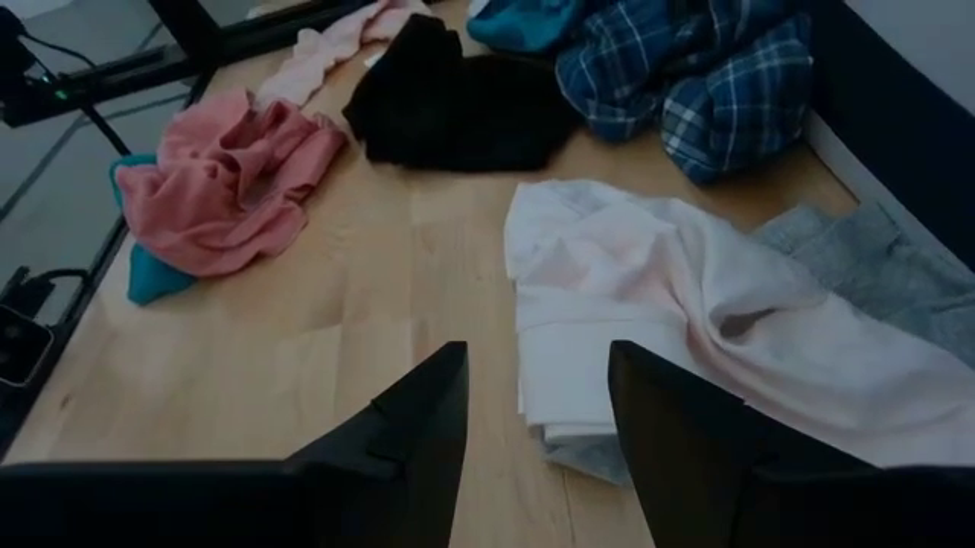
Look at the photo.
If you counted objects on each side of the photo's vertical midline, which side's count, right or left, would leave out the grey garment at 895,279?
left

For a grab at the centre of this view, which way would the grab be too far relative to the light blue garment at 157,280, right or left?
right

